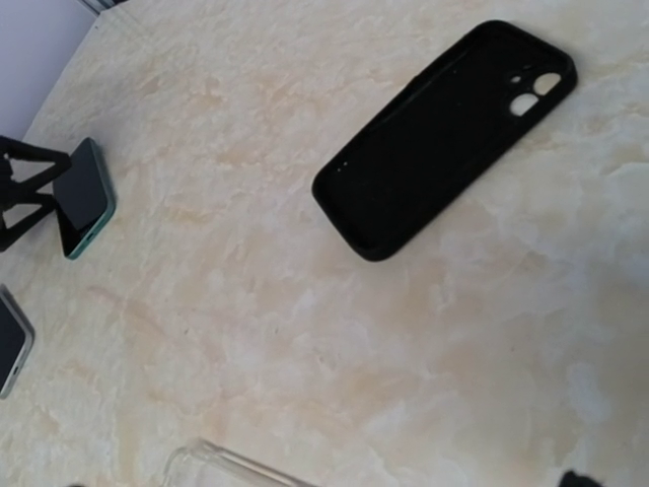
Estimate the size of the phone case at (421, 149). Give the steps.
True size: about 15.2 cm
Edges: (337, 228), (540, 40)
Size in the image = sqrt((540 - 337)^2 + (228 - 40)^2) = 277 px
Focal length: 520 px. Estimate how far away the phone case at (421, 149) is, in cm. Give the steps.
Depth = focal length * true size / size in the image = 520 * 15.2 / 277 = 28.5 cm
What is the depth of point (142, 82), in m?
0.54
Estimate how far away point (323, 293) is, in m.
0.28
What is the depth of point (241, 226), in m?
0.34
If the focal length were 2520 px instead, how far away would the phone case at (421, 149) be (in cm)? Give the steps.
Depth = focal length * true size / size in the image = 2520 * 15.2 / 277 = 138.3 cm
